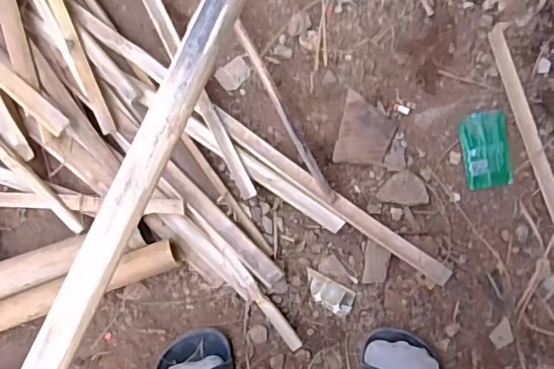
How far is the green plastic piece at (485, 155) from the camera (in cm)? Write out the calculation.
Endpoints: (480, 111), (490, 189)
Actual size ~ 10.1 cm
Apparent size = sqrt((490 - 480)**2 + (189 - 111)**2) = 79 px
Focal length ~ 540 px
Distance from the camera = focal length * actual size / apparent size = 540 * 10.1 / 79 = 69.0 cm
